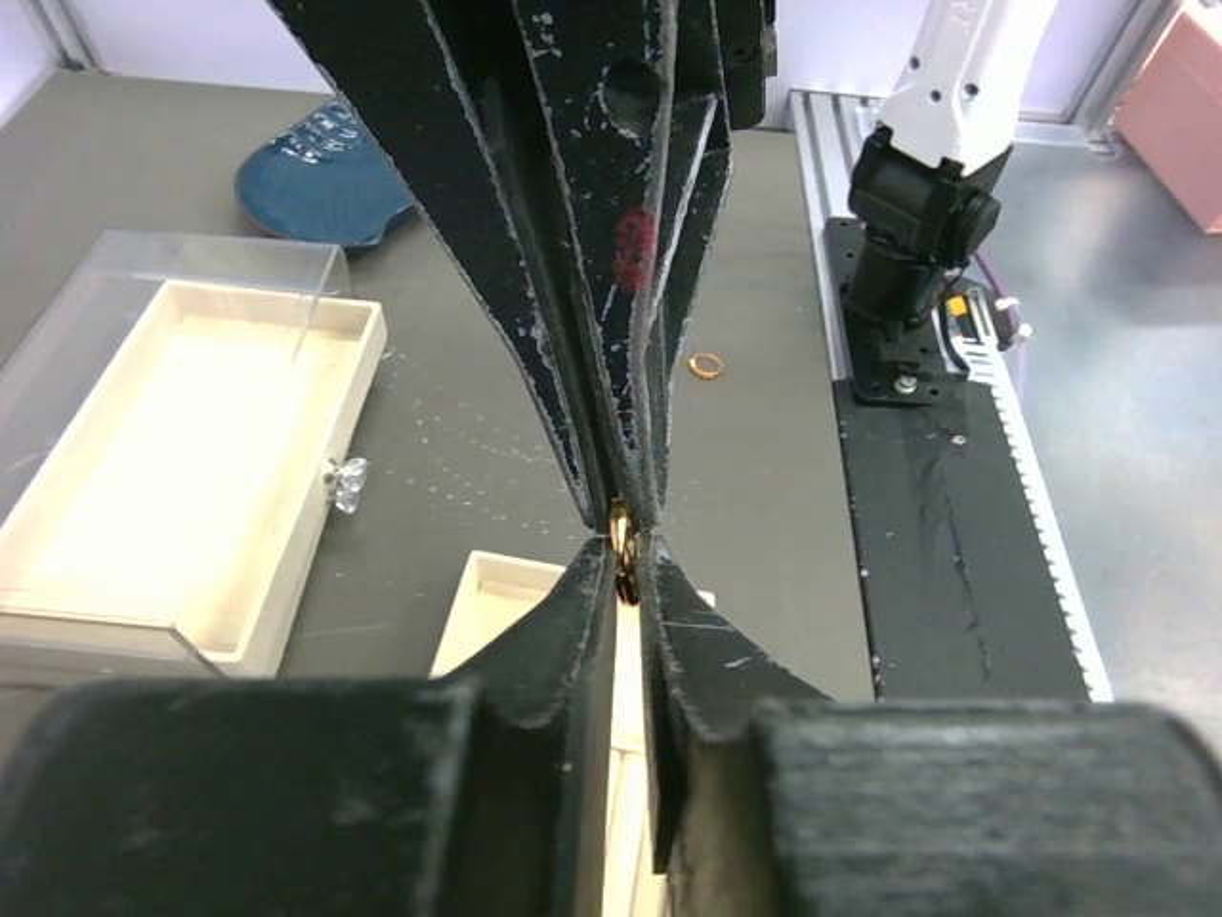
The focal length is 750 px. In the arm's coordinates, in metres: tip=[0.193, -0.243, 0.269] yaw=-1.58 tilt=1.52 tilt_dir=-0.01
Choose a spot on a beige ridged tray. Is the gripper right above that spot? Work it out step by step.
Beige ridged tray: pixel (163, 530)
Going straight down, the gripper lands at: (625, 555)
Gap right in the image ≈ -0.236 m
Gap up in the image ≈ 0.123 m
Image right, in the arm's axes = (cos(yaw), sin(yaw)) = (cos(-1.58), sin(-1.58)) = (-0.009, -1.000)
Image up, in the arm's axes = (-sin(yaw), cos(yaw)) = (1.000, -0.009)
Move = gap right × image right + gap up × image up = -0.236 × (-0.009, -1.000) + 0.123 × (1.000, -0.009) = (0.125, 0.235) m
New position = tip + move = (0.193, -0.243) + (0.125, 0.235) = (0.318, -0.008) m
Length of the move = √(0.125² + 0.235²) = 0.266 m
Lined up (within 0.02 m)? 0.266 ≥ 0.02, so no
